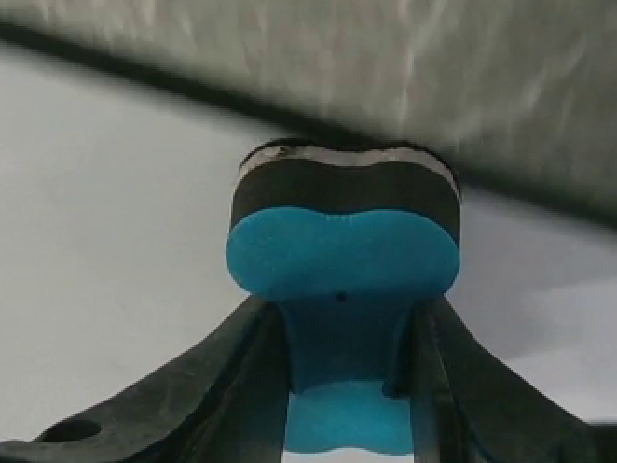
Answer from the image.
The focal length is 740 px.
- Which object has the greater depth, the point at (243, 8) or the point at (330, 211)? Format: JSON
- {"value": "point at (243, 8)"}
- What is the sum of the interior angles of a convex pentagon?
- The interior angles of a convex pentagon sum to 540 degrees.
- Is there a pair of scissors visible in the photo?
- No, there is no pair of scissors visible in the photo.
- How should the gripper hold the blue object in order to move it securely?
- Grip its narrow middle firmly from both sides.
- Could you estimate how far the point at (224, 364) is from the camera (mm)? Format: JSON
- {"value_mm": 99}
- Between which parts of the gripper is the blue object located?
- The blue object is located between the two dark fingers of the gripper.
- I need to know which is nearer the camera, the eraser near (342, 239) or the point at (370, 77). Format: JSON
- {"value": "eraser near (342, 239)"}
